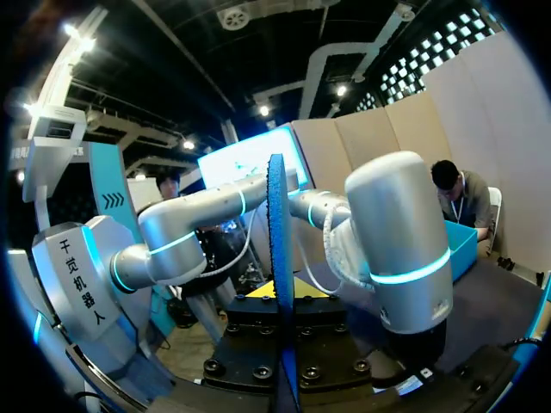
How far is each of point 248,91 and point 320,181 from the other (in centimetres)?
358.3

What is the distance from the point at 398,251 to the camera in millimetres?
132

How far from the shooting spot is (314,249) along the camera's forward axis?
81.76 inches

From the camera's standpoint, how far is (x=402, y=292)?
13.0cm

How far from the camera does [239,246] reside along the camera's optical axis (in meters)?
2.25

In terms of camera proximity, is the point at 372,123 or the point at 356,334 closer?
the point at 356,334

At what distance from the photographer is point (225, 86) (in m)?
3.34

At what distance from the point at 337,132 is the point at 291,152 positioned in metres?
0.83

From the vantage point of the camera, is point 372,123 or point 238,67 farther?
point 238,67

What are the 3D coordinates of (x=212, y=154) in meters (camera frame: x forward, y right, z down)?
(1.722, -0.794, -0.601)

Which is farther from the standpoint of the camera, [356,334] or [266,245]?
[266,245]

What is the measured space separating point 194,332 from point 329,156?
2778 mm

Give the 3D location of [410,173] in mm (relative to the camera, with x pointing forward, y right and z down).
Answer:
(126, 103, -32)

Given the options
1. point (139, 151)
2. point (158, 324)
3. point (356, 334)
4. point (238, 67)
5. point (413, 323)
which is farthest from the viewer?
point (139, 151)

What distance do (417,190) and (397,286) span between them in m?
0.09

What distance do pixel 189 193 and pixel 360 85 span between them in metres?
5.39

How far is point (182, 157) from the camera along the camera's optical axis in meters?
4.73

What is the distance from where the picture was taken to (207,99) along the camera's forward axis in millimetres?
3489

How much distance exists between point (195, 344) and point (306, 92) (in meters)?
6.00

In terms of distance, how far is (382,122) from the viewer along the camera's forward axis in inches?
81.57

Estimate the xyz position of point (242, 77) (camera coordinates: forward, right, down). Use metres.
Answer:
(3.263, -1.052, -3.093)

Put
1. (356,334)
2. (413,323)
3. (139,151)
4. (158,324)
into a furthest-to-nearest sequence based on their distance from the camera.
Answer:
(139,151) → (158,324) → (356,334) → (413,323)

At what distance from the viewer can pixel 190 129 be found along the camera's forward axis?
4.33 m
